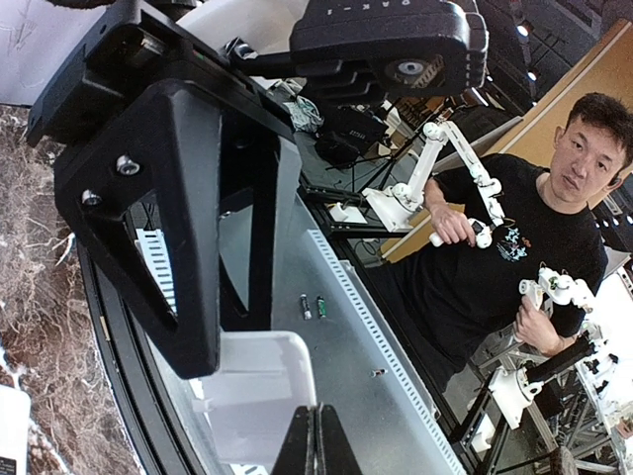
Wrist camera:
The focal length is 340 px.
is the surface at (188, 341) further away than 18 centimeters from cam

no

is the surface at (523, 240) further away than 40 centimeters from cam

yes

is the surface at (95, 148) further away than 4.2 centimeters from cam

yes

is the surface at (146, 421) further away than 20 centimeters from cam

yes

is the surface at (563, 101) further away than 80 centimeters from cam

yes

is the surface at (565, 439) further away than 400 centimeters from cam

no

